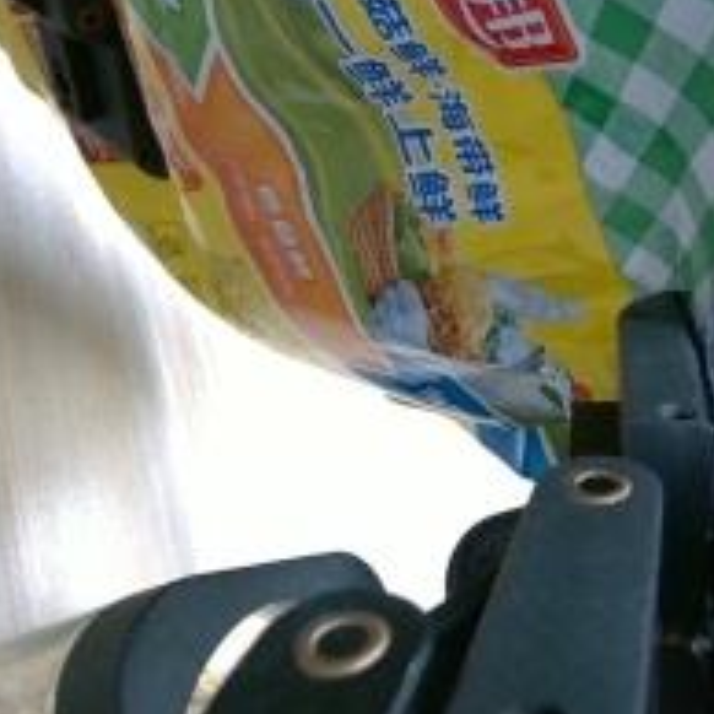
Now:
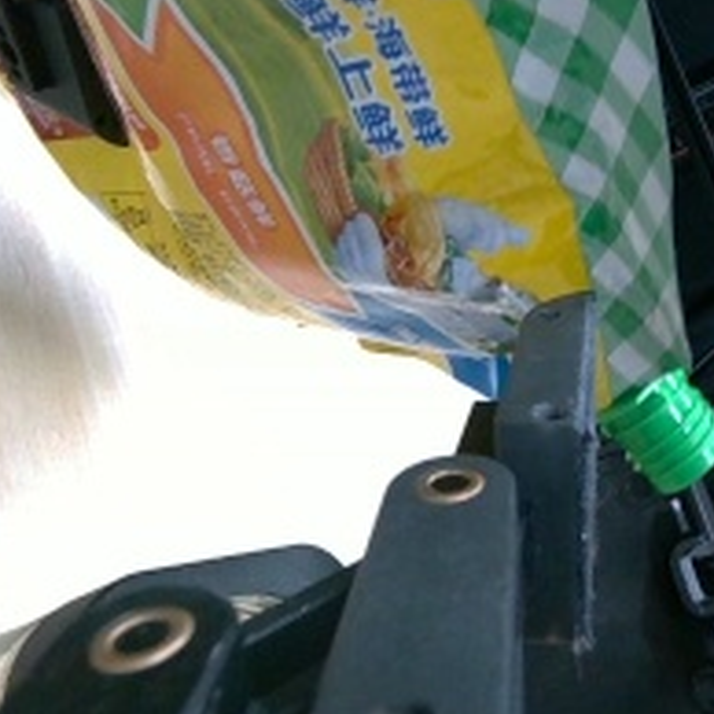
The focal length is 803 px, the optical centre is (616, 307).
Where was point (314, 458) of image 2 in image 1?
[334, 453]
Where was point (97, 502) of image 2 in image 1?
[127, 488]
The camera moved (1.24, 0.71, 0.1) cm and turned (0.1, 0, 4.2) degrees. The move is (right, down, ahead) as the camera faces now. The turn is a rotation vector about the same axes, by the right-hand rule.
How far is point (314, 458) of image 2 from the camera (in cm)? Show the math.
Same point in image 1: (334, 453)
Lens distortion: small
With the camera's turn undone = (334, 453) rotated by (-0.1, 0, -4.2) degrees = (345, 475)
Disparity in x = 345 − 314 = 31 px
Pixels from centre = 345 − 616 = -271 px
Depth = (focal length × move right − pixels from centre × move ahead) / disparity = (803 × 1.24 − (-271) × 0.1) / 31 = (995.72 − (-27.1)) / 31 = 1022.82 / 31 = 33.0 cm
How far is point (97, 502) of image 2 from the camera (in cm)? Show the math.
Same point in image 1: (127, 488)
Lens distortion: small
With the camera's turn undone = (127, 488) rotated by (-0.1, 0, -4.2) degrees = (141, 525)
Disparity in x = 141 − 97 = 44 px
Pixels from centre = 141 − 616 = -475 px
Depth = (focal length × move right − pixels from centre × move ahead) / disparity = (803 × 1.24 − (-475) × 0.1) / 44 = (995.72 − (-47.5)) / 44 = 1043.22 / 44 = 23.7 cm
